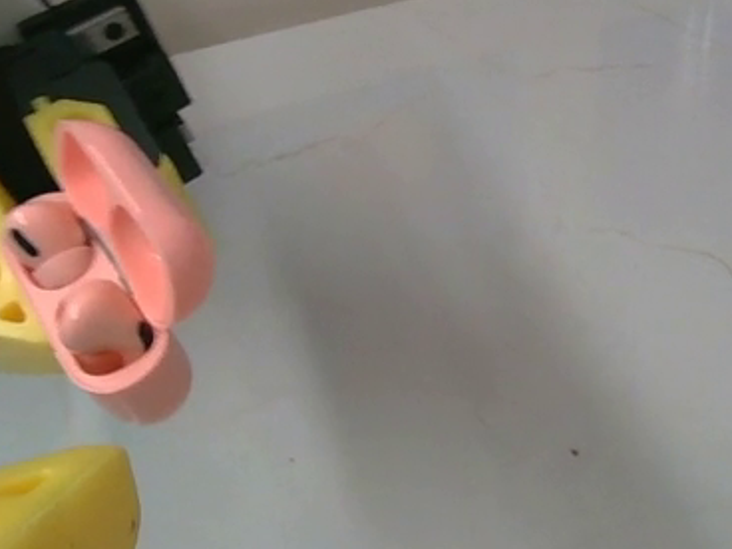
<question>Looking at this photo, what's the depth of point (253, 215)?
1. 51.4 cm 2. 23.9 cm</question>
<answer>1</answer>
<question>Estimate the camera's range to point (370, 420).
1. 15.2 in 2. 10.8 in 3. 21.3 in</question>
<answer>1</answer>
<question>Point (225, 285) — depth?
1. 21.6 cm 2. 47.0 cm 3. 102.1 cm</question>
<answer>2</answer>
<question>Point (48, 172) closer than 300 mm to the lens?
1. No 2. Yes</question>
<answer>2</answer>
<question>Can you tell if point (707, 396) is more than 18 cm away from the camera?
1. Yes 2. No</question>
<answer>1</answer>
